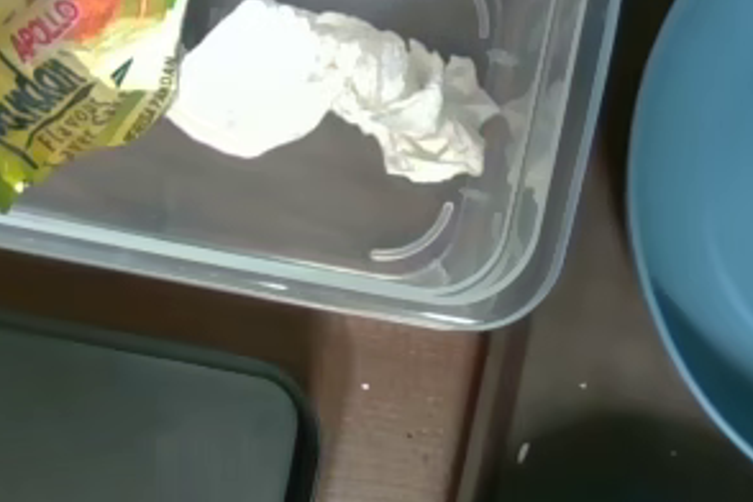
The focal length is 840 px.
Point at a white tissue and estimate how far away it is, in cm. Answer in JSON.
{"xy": [285, 67], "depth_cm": 24.2}
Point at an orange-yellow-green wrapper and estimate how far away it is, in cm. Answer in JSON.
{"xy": [24, 72], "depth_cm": 21.4}
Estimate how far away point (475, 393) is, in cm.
28.2
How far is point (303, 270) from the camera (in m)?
0.272
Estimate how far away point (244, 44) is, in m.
0.239
